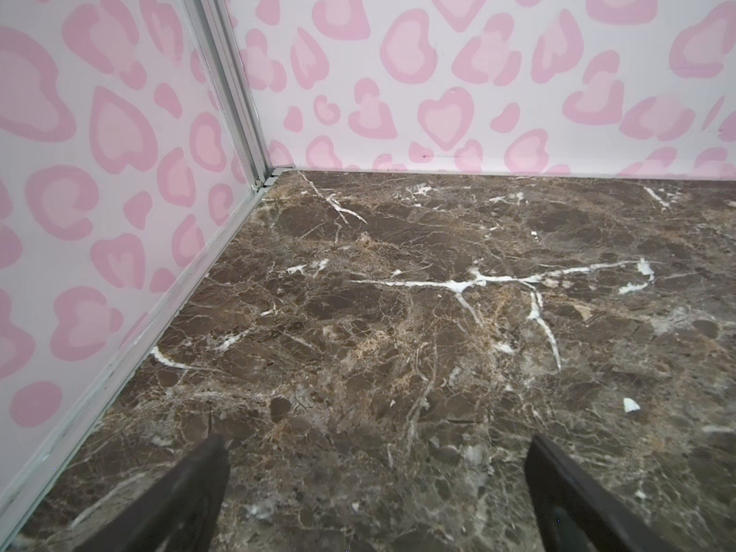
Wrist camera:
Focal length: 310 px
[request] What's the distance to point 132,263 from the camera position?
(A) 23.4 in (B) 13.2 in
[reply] (B)
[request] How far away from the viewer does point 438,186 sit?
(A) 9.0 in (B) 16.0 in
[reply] (B)
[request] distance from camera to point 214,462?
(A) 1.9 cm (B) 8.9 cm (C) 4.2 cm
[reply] (B)
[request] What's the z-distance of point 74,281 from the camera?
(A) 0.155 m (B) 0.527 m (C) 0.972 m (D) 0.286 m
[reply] (D)
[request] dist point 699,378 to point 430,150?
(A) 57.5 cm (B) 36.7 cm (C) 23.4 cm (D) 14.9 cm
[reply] (B)
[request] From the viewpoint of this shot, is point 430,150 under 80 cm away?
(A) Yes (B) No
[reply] (A)
